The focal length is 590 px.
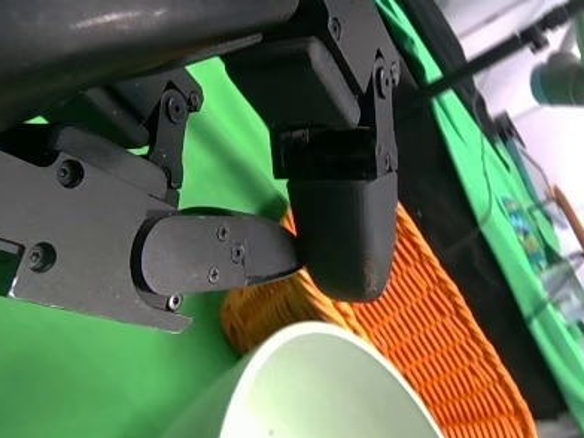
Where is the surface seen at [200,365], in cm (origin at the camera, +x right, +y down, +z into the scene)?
(-4.9, 7.8, 31.9)

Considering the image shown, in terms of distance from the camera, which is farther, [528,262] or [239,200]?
[528,262]

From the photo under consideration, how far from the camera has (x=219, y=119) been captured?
0.455 m

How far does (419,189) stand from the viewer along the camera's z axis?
859 mm

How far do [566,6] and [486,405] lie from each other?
20.45 inches

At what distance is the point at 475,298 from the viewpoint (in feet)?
3.005

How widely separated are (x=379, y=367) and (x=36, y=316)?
6.04 inches

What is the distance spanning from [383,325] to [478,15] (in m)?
1.340

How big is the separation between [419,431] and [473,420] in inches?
7.95

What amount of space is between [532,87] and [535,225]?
0.380 m

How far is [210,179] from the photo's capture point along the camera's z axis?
0.404 meters

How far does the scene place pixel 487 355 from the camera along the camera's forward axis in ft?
1.533

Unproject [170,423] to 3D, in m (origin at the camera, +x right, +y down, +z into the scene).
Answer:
(-0.057, 0.097, 0.284)

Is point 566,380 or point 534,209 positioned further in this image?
point 534,209

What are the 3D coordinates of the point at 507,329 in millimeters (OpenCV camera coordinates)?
(344, 177, 929)

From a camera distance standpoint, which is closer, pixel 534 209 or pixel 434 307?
pixel 434 307

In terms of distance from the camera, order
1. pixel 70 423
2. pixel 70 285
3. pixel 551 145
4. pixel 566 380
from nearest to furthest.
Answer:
pixel 70 285
pixel 70 423
pixel 566 380
pixel 551 145

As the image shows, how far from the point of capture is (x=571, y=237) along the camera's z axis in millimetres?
1440

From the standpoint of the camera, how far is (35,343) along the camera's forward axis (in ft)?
0.799

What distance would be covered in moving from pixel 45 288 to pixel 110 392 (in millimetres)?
195

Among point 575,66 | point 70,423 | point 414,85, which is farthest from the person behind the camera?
point 575,66

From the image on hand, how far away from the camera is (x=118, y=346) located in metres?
0.278

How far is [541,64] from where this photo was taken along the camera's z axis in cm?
132.1
